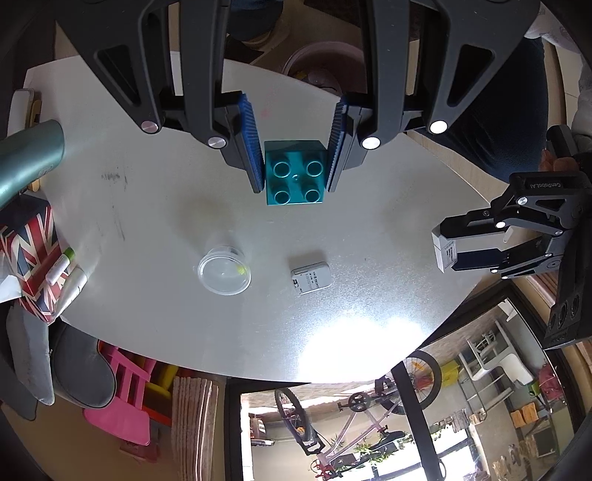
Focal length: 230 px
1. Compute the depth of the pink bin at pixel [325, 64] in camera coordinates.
454 mm
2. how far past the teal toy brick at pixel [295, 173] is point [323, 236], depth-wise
147 mm
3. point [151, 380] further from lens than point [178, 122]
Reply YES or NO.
YES
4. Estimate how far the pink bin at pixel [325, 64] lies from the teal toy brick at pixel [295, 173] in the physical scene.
551 mm
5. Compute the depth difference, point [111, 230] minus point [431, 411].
-1542 mm
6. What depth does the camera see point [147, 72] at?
40 mm
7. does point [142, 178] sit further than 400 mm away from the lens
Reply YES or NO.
NO
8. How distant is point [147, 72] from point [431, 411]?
3145 mm
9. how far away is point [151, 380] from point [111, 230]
1287 mm
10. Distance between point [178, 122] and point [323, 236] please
208 mm
